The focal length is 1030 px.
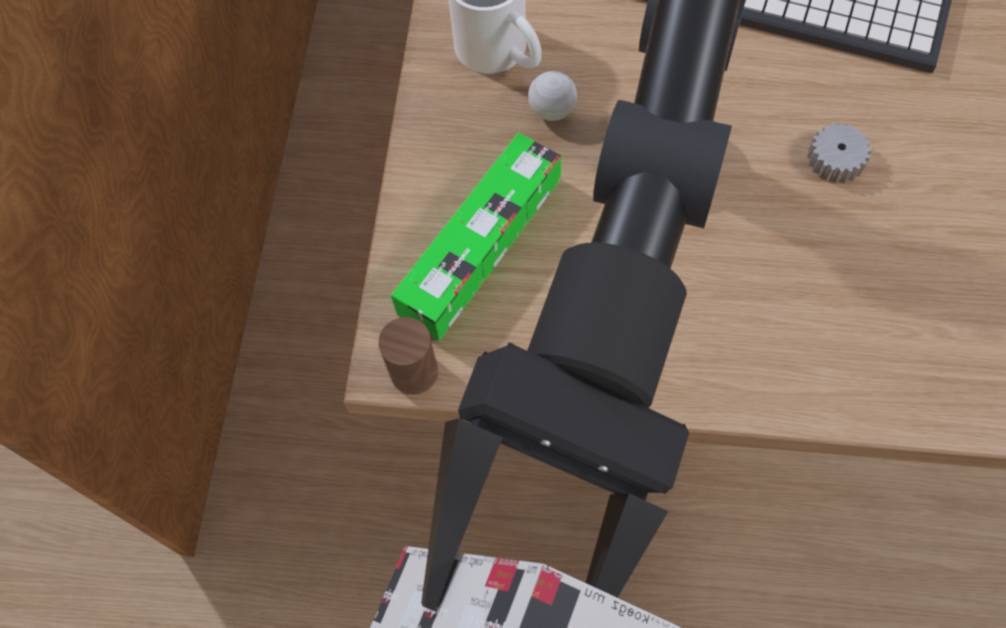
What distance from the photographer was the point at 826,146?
0.875m

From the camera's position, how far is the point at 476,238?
82.9cm

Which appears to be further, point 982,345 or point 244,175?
point 244,175

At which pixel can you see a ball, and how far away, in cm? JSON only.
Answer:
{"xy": [552, 96], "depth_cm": 88.4}

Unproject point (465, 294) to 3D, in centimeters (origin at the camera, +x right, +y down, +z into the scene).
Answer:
(-3.0, -1.6, 83.0)

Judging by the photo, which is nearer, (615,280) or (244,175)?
(615,280)

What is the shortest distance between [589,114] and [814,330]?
27.6 centimetres

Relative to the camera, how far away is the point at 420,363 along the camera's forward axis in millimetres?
765

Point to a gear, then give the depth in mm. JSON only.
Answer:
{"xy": [838, 153], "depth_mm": 871}

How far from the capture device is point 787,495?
1514 mm

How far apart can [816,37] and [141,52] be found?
2.506ft

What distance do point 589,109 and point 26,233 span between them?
21.72 inches

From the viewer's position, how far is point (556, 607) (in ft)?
1.344

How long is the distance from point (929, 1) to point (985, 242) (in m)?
0.241

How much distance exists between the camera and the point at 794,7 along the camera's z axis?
94.1 cm

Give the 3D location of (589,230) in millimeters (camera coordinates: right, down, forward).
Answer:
(74, -71, 872)

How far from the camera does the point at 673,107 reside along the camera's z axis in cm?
56.6

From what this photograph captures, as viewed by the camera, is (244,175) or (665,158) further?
(244,175)

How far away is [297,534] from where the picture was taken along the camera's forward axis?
151.7 cm
